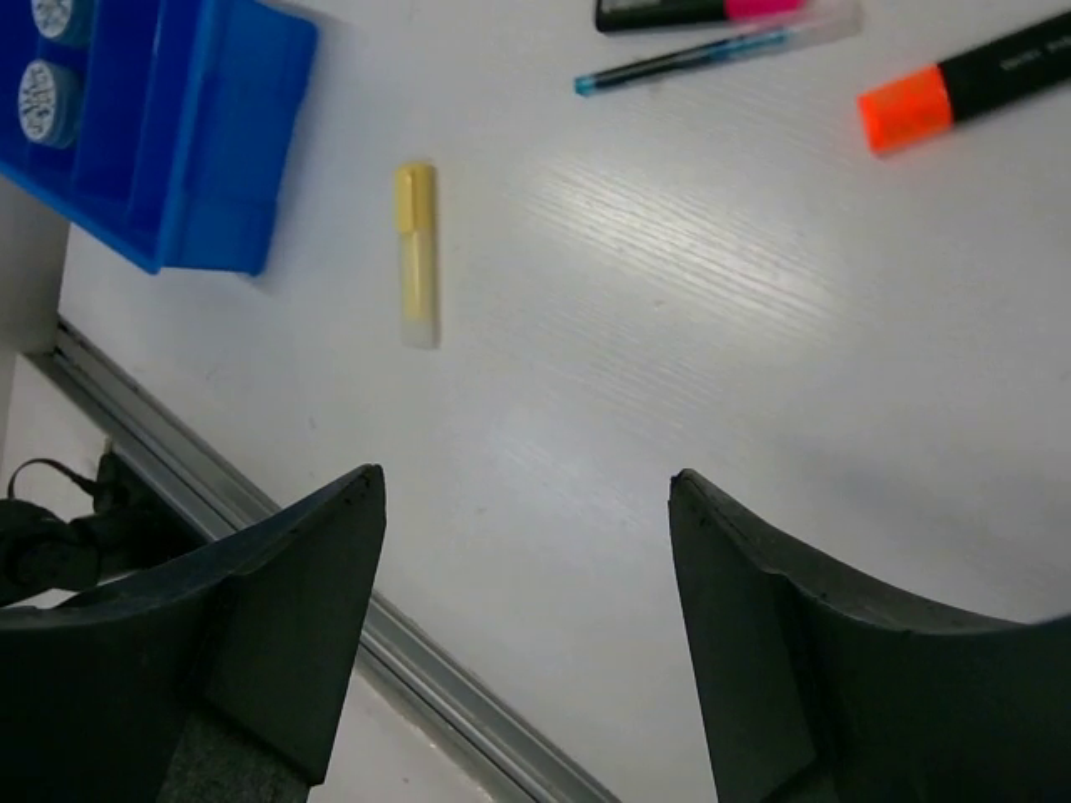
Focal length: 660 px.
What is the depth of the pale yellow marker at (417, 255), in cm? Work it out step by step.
Real size ≈ 11.6 cm
Endpoints: (415, 163), (419, 347)
Size in the image = √((419 - 415)² + (347 - 163)²) = 184 px
Distance from the camera = focal length × real size / size in the image = 660 × 11.6 / 184 = 41.6 cm
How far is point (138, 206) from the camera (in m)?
0.489
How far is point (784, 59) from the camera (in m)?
0.313
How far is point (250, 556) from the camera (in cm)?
9.2
